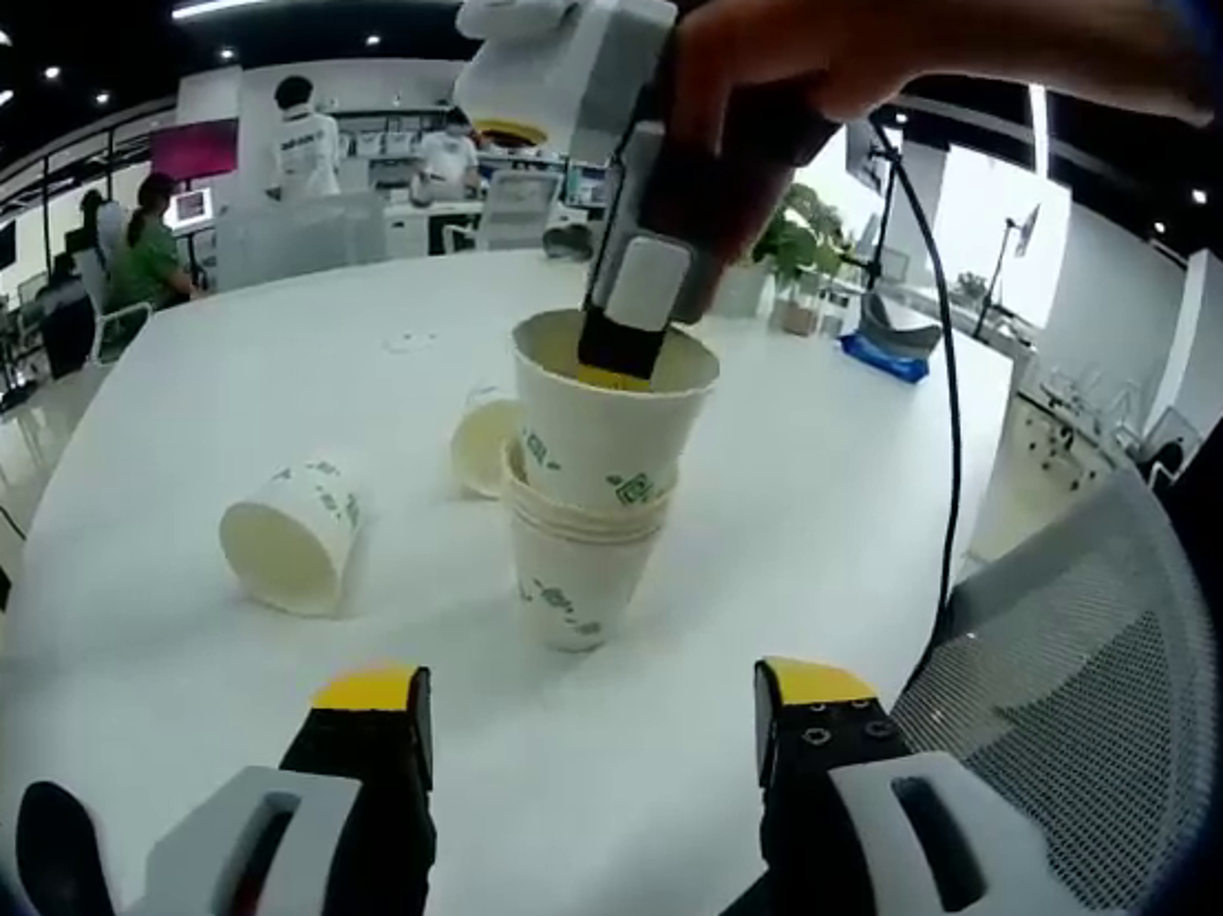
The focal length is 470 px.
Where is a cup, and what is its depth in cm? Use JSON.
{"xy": [601, 446], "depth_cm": 14.4}
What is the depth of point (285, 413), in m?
0.38
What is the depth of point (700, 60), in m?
0.10
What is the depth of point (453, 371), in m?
0.48
